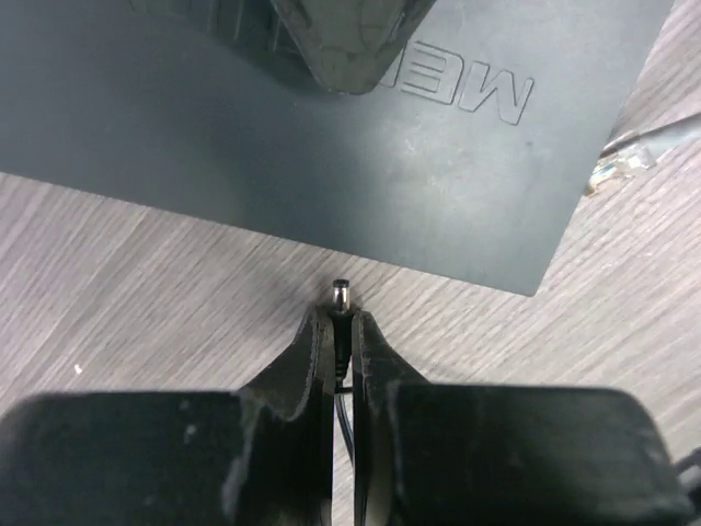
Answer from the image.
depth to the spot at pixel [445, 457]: 3.1 centimetres.
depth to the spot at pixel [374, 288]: 14.9 centimetres.
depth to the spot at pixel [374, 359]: 9.6 centimetres.
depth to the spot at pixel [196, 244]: 14.0 centimetres.
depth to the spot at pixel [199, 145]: 10.7 centimetres.
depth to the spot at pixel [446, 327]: 15.6 centimetres.
